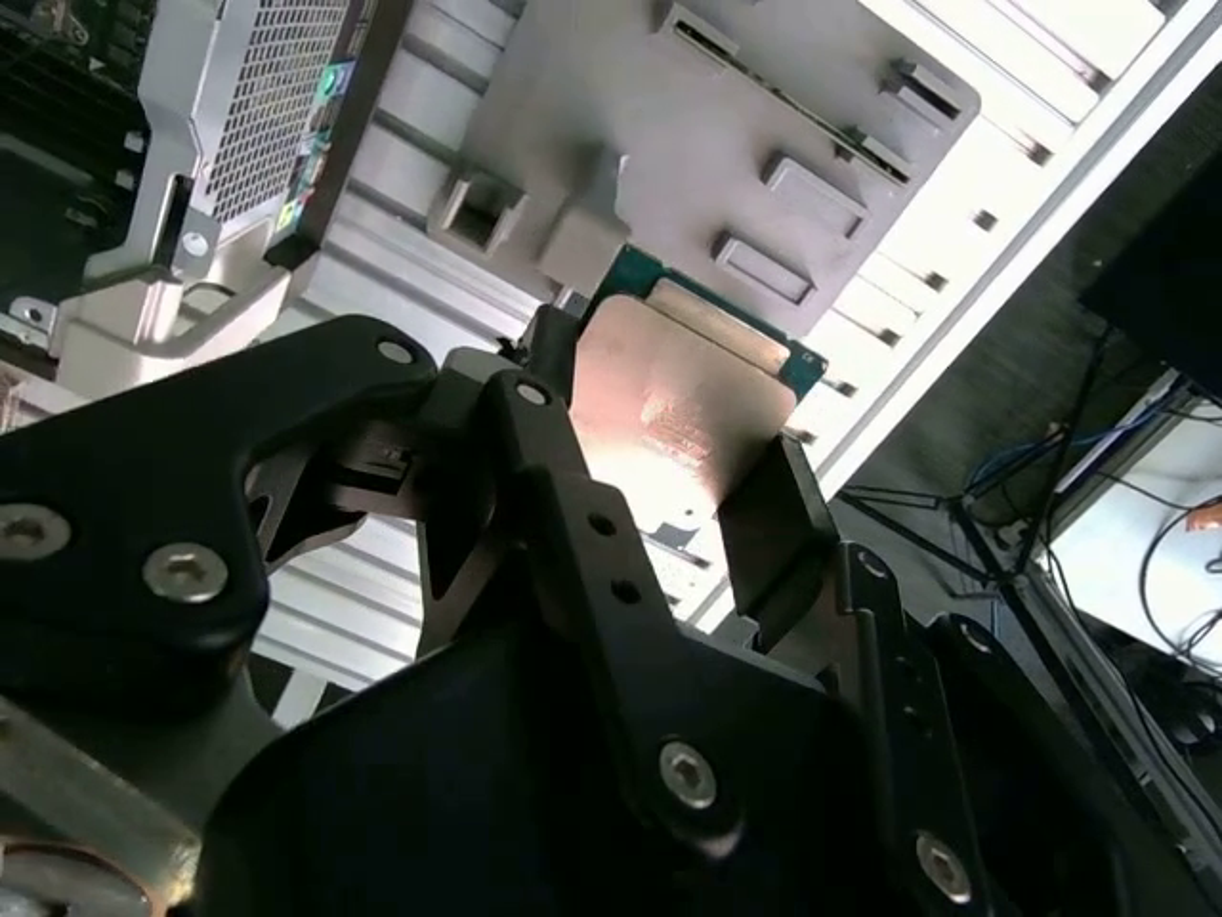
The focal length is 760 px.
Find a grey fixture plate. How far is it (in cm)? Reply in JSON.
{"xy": [587, 81], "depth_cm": 37.3}
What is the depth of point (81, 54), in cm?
35.9
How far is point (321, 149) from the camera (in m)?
0.370
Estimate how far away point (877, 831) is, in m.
0.068
